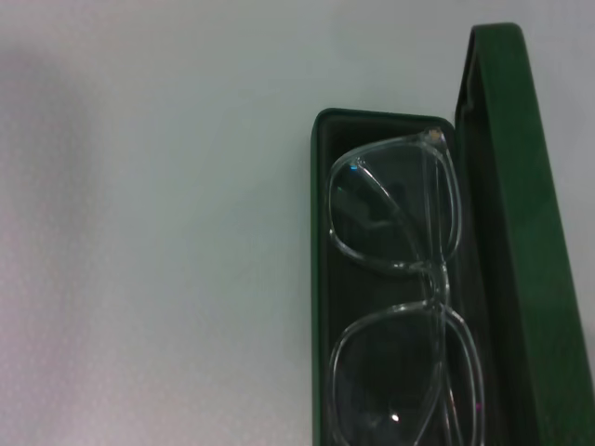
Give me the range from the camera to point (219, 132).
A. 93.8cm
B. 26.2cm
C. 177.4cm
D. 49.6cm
B
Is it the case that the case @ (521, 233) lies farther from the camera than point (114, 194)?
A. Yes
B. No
B
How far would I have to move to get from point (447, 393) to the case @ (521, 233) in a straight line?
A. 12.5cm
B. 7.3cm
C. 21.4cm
B
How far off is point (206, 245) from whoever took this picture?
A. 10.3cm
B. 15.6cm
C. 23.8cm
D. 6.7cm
C
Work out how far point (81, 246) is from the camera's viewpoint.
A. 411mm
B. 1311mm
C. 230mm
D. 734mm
C
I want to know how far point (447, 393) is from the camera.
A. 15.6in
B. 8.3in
B
